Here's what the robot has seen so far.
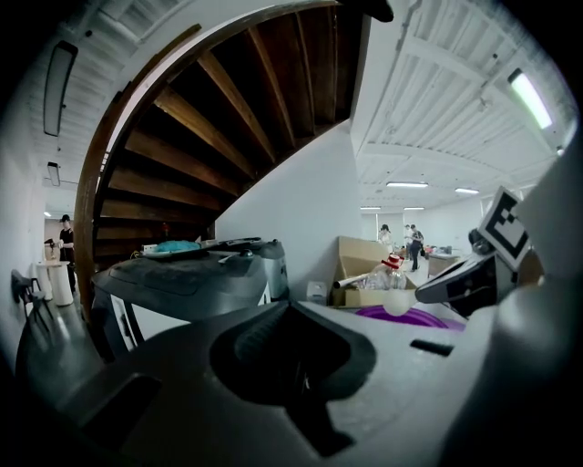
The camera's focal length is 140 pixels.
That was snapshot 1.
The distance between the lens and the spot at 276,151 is 1.366 metres.
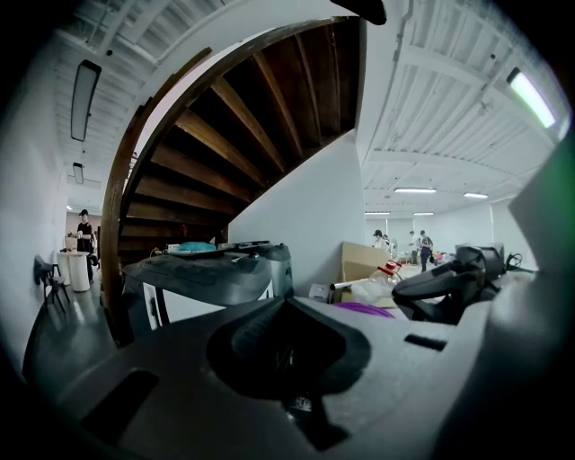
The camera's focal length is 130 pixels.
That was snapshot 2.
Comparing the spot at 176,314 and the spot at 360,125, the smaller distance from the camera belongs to the spot at 176,314.
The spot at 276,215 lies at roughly 1.582 metres from the camera.
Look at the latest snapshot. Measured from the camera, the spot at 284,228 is 1.563 metres away.
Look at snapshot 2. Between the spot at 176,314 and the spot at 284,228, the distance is 1.330 metres.
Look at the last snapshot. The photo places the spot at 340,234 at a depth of 1.432 metres.
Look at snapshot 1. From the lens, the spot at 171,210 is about 1.060 metres away.
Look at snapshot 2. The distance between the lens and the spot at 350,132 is 1.367 metres.
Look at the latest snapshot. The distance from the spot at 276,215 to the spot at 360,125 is 1.399 metres.
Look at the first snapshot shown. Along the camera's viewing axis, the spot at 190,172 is 0.831 metres out.
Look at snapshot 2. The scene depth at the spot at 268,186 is 1.568 metres.
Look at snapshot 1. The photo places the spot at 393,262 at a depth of 0.695 metres.
